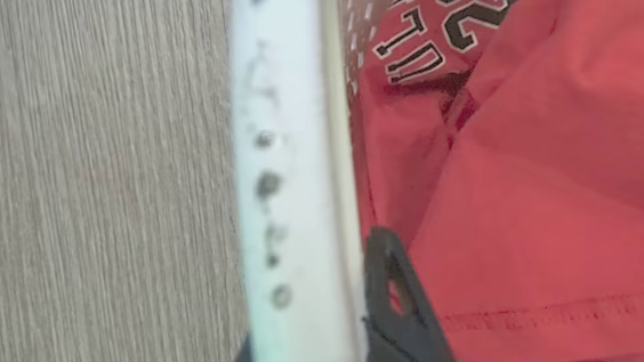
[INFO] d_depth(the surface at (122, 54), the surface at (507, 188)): 10 centimeters.
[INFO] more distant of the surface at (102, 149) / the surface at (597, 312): The surface at (102, 149).
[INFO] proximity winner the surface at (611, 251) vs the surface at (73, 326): The surface at (611, 251).
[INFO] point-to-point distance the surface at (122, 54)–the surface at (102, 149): 4 centimeters.
